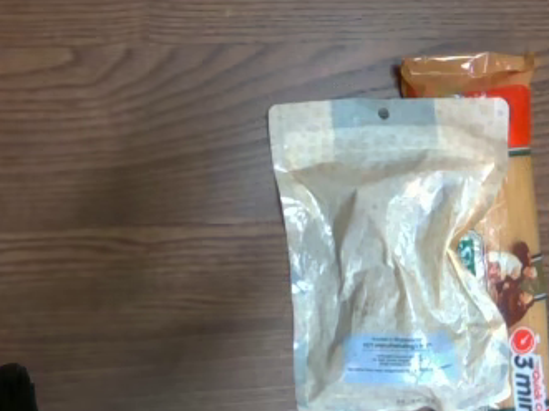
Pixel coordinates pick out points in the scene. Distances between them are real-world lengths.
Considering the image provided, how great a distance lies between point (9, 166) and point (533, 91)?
1.237ft

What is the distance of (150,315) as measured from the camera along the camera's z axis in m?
0.38

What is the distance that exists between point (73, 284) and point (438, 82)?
11.28 inches

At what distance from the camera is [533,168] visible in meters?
0.39

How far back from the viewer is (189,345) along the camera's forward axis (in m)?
0.38

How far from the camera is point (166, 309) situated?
0.38 m

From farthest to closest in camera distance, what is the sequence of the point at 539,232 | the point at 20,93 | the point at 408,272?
1. the point at 539,232
2. the point at 20,93
3. the point at 408,272

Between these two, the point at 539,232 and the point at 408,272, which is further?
the point at 539,232

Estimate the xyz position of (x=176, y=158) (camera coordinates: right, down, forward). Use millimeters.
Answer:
(-67, -33, 379)

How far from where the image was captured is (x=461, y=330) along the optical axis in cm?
34.9

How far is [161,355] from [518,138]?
0.29m

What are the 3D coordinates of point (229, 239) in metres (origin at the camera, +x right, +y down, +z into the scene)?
(-0.031, 0.024, 0.383)

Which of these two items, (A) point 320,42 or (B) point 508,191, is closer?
(B) point 508,191

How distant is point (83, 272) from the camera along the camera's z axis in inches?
14.90

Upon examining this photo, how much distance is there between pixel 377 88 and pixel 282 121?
7.3 cm

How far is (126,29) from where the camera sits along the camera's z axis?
1.227 ft

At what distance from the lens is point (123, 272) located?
0.38 m

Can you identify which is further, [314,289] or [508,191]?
[314,289]

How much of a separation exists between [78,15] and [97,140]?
0.277 feet

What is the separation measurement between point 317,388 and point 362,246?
11.0 cm

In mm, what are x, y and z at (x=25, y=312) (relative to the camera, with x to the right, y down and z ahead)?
(-169, 73, 378)

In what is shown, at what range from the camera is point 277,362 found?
0.39m

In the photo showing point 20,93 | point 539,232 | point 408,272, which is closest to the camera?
point 408,272
